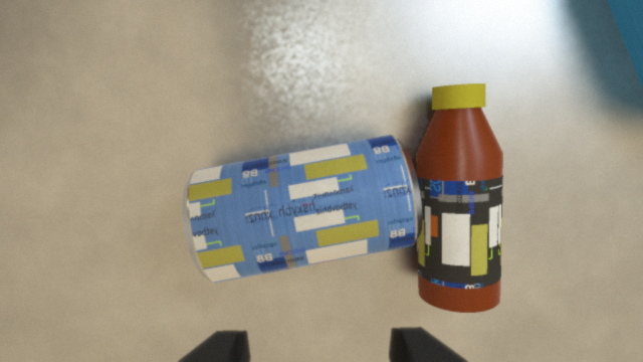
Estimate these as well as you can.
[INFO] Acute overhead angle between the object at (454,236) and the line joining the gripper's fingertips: 88°
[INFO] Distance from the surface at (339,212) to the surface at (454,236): 3 inches
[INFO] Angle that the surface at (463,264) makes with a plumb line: 75°
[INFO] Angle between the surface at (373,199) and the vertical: 81°
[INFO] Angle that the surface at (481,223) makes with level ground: 9°
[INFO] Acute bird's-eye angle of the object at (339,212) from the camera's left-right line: 10°
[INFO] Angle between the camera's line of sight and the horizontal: 81°
